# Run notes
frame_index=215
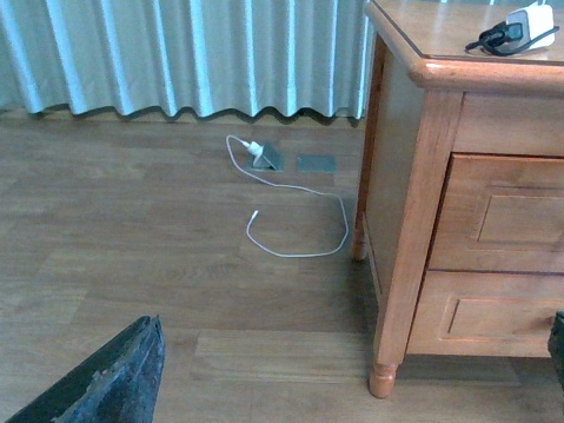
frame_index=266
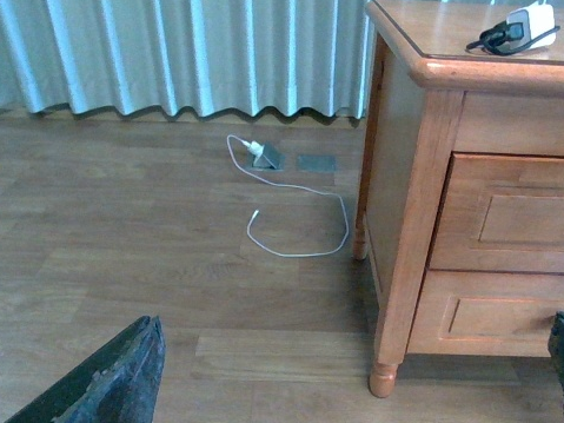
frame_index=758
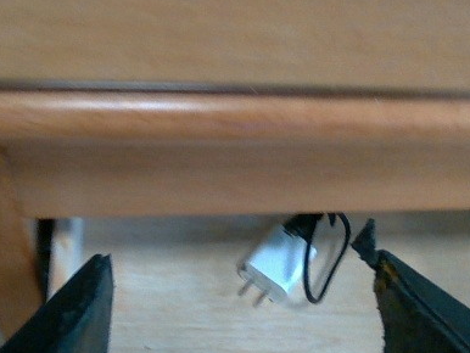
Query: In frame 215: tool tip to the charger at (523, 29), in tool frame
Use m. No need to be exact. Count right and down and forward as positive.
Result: (+0.19, -0.02, +0.39)
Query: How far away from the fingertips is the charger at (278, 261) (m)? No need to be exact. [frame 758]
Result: 0.26
